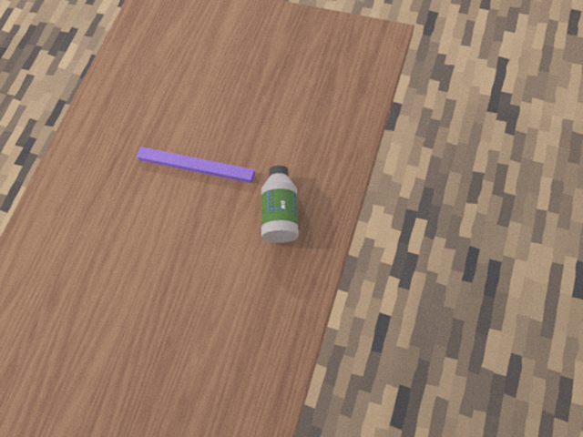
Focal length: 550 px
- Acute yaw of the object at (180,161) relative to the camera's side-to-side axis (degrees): 15 degrees
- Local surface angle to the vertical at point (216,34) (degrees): 90 degrees
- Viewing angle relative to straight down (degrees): 22 degrees
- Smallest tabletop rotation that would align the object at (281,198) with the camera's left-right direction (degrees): 88 degrees
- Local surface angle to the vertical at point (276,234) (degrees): 1 degree
